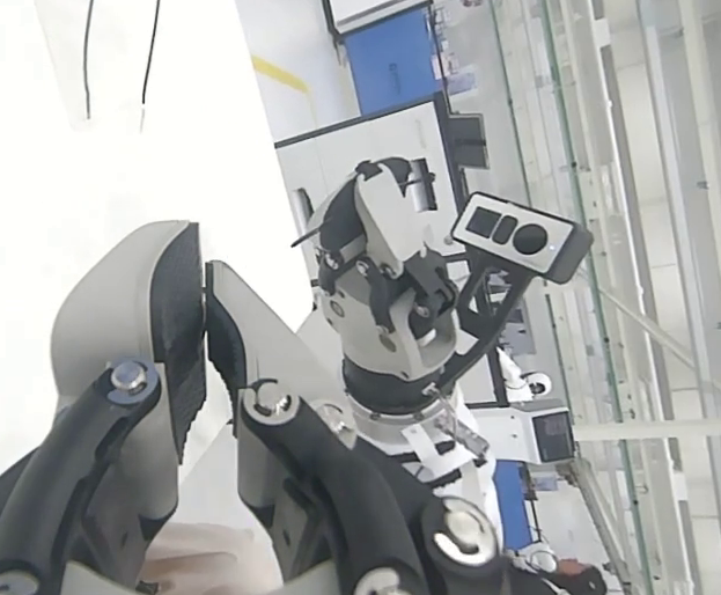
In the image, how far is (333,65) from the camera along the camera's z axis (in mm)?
2955

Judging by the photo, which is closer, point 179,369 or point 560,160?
point 179,369

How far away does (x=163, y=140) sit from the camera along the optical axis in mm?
353

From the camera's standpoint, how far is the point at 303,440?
84 mm

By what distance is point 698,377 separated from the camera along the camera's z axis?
4.621 meters

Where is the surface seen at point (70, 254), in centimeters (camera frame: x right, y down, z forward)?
(-15.3, -2.1, 24.3)

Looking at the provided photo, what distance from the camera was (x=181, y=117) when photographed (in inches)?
15.08

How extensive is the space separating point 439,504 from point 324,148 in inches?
41.74

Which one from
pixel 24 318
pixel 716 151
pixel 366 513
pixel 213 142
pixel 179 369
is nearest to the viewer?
pixel 366 513

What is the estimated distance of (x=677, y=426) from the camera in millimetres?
4641

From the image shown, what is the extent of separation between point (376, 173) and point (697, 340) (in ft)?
15.723

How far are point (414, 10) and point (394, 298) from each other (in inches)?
126.11

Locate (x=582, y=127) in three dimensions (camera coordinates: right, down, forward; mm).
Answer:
(1492, -1259, 4284)

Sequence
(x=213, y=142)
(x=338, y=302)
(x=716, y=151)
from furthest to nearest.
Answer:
1. (x=716, y=151)
2. (x=213, y=142)
3. (x=338, y=302)

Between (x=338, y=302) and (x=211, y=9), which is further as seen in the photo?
(x=211, y=9)

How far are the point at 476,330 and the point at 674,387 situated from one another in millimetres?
4921

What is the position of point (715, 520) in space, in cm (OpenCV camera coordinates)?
(241.2, 156.5, 497.6)

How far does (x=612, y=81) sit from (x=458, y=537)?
4638mm

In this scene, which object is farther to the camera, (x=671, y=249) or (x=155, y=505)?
(x=671, y=249)

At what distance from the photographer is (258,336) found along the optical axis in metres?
0.103

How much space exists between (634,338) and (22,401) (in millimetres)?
4980

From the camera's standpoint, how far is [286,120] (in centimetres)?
199.0

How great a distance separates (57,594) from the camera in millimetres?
58
